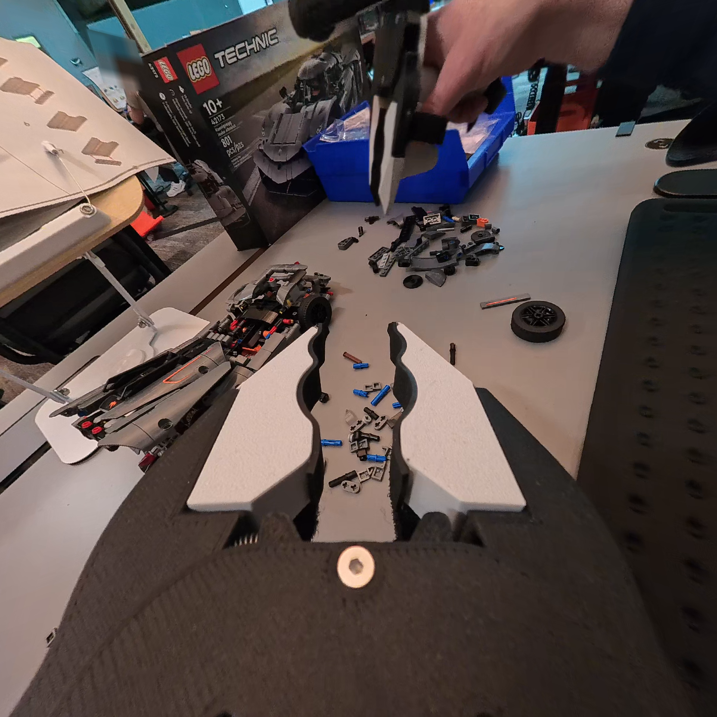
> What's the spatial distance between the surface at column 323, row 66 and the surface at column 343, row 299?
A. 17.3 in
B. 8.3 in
A
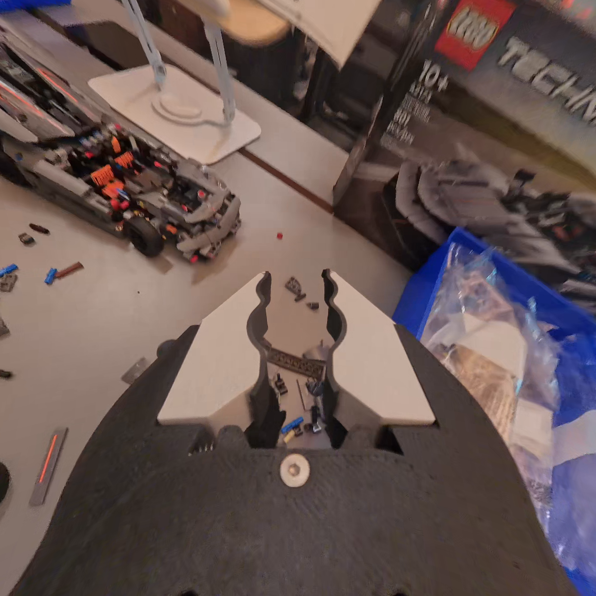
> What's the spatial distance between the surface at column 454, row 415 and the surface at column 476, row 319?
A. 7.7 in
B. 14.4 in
A
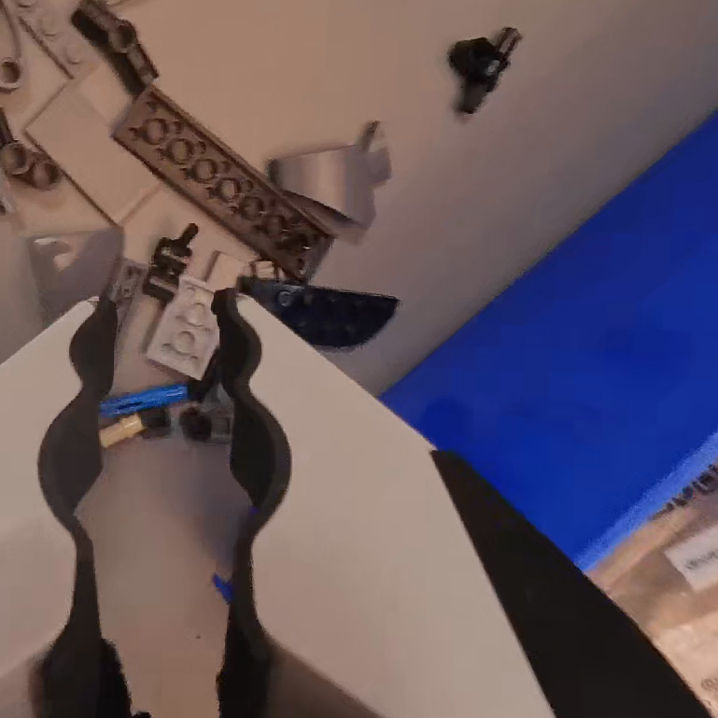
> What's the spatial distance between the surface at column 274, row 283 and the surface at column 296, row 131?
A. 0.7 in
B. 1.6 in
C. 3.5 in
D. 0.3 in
B
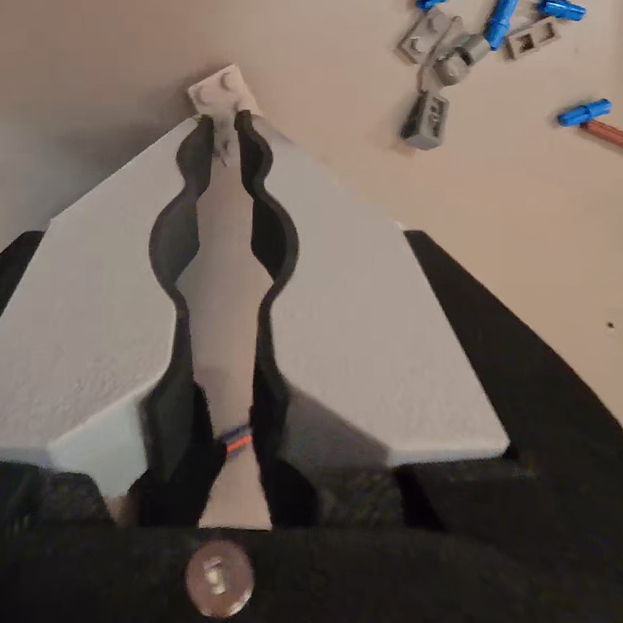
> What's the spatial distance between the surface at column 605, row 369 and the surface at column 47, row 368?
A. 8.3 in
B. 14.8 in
A
